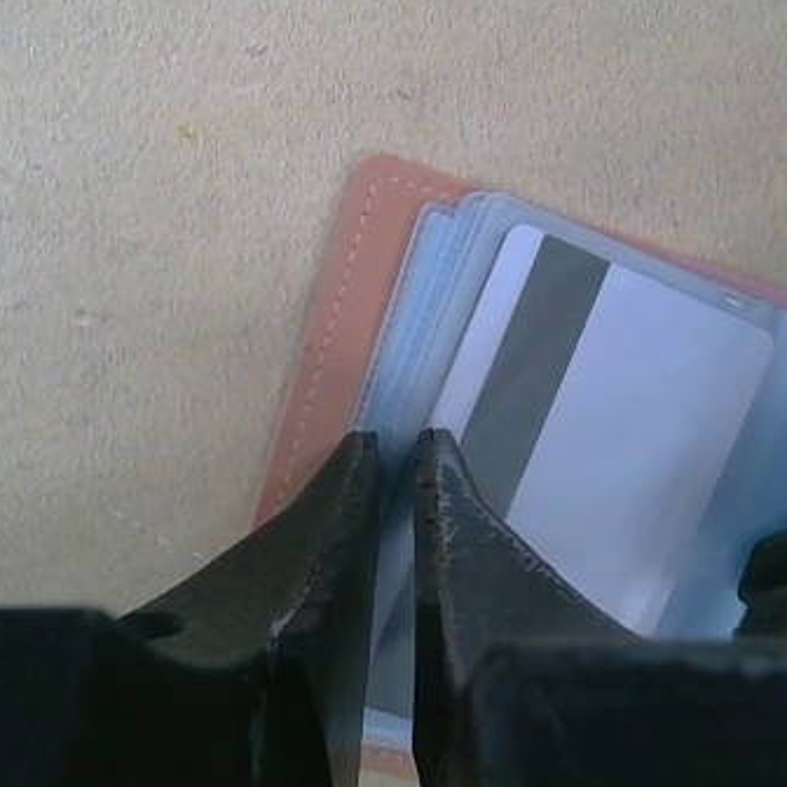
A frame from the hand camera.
Query: Please report the distance between the fingertips and the thin credit card.
Result: The thin credit card is 1.5 in away.
